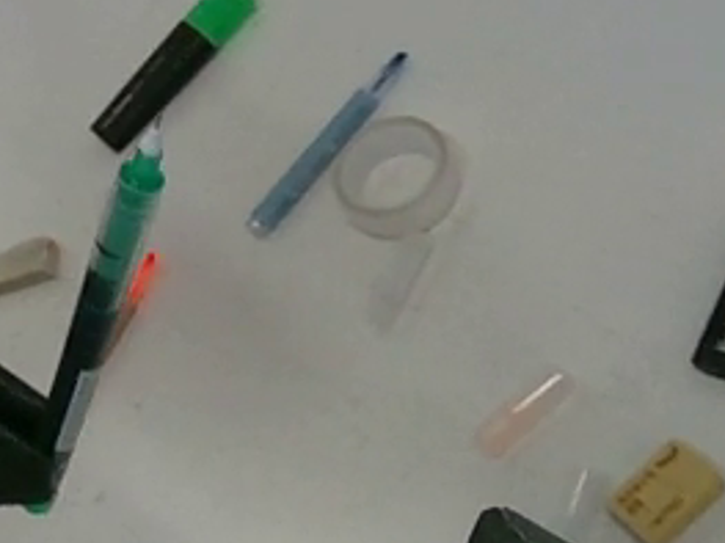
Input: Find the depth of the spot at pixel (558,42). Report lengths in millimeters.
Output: 489 mm
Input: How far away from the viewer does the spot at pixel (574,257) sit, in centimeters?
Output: 43.6 cm
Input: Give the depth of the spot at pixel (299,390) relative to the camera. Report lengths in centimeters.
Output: 45.1 cm
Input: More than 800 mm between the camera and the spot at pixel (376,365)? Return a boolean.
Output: false
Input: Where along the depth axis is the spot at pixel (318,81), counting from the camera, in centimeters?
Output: 53.1 cm
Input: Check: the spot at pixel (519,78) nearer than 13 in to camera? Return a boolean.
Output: false
